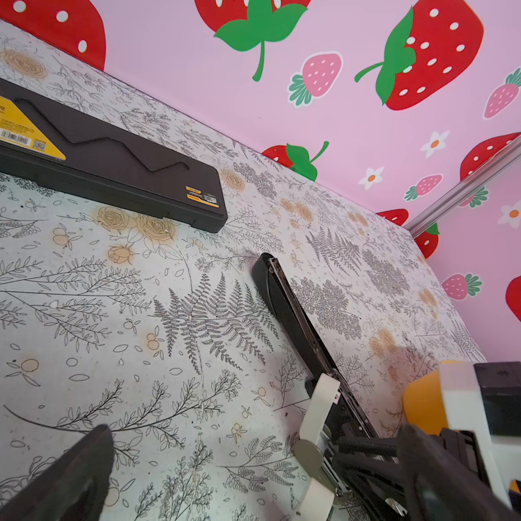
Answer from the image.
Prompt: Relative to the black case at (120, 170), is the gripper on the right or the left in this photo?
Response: Right.

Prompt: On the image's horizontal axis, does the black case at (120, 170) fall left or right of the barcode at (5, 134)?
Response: Right.

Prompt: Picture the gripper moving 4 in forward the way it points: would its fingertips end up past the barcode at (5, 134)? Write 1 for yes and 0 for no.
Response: 0

